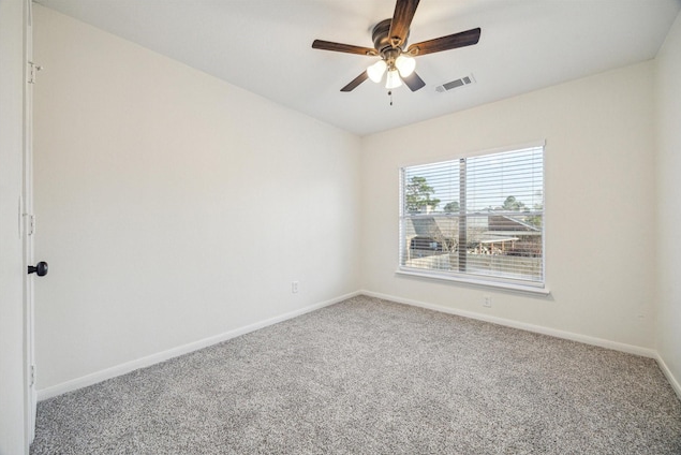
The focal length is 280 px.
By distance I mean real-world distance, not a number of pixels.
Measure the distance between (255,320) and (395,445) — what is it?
1997 millimetres

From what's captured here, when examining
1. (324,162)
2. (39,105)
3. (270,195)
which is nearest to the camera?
(39,105)

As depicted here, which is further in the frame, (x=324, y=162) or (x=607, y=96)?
(x=324, y=162)

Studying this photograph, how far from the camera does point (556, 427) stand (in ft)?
5.18

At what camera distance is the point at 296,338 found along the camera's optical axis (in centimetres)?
280

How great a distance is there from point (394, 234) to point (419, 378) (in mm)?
2293

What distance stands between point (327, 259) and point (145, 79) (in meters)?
2.73

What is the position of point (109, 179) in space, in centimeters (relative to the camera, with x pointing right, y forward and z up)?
(-174, 208, 36)

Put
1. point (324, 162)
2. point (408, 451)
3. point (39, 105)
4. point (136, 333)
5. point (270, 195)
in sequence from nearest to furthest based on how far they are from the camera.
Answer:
1. point (408, 451)
2. point (39, 105)
3. point (136, 333)
4. point (270, 195)
5. point (324, 162)

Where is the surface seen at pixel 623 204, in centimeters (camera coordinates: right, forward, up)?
(256, 250, 21)

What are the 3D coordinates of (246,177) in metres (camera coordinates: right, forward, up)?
(-1.01, 2.94, 0.53)

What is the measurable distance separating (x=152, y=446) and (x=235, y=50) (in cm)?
274

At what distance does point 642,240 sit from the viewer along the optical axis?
2.42 metres

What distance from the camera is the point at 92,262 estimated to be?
200cm

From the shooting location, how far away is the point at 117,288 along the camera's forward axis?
2112mm

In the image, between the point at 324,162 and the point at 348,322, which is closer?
the point at 348,322

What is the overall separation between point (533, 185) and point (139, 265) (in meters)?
3.87

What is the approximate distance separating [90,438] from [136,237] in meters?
1.31

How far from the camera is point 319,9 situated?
1.83 m

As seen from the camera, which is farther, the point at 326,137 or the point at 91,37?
the point at 326,137

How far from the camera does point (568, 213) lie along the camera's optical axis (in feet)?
9.04

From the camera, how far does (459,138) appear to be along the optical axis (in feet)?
11.4

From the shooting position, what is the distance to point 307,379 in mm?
2073
